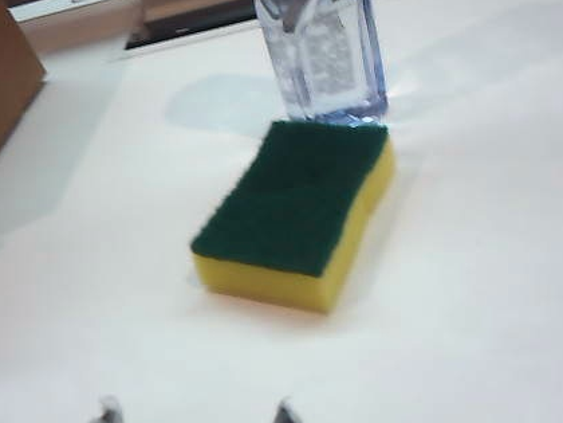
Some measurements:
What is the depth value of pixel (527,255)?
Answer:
27.5 cm
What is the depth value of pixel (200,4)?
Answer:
59.3 cm
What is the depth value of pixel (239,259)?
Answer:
27.8 cm
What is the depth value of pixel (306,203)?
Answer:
29.5 cm
